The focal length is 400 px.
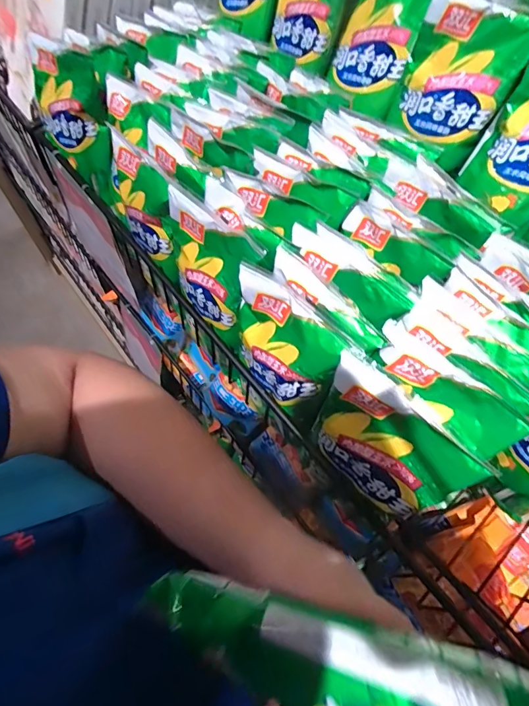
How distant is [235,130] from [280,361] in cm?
24.2

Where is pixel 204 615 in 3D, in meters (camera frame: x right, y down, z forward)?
(-0.028, 0.121, 0.197)

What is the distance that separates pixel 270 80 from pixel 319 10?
8.7 cm

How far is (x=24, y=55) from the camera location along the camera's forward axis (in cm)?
52.8

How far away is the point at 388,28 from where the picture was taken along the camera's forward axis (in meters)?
0.376

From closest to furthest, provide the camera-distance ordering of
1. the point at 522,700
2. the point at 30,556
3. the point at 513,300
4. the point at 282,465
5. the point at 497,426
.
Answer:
the point at 522,700, the point at 30,556, the point at 497,426, the point at 513,300, the point at 282,465

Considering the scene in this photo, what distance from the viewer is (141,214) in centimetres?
37.7

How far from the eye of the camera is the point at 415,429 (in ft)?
0.870

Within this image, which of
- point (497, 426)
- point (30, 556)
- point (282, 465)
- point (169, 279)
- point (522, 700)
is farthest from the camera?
point (282, 465)

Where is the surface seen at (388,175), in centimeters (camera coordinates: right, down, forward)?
(11.4, -16.5, 36.3)

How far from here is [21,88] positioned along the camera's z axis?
1.852 feet

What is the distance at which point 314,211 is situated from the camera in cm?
33.1

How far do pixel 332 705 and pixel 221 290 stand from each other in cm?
26.5

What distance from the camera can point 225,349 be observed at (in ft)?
1.282

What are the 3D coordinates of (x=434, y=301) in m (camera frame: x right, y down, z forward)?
(0.128, -0.040, 0.302)

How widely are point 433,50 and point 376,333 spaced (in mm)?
280

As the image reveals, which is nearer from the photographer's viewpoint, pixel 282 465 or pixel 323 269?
pixel 323 269

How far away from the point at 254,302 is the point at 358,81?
297 millimetres

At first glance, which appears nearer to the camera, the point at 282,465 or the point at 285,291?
the point at 285,291

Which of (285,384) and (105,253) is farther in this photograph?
(105,253)

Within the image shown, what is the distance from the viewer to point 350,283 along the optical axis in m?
0.316

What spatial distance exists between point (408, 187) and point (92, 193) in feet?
1.158

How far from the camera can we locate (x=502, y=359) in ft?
0.927
